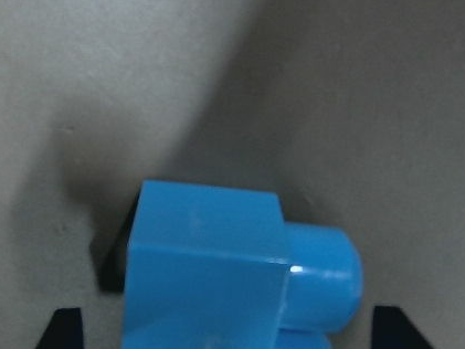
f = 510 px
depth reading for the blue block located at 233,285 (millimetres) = 119
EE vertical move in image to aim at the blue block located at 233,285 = up
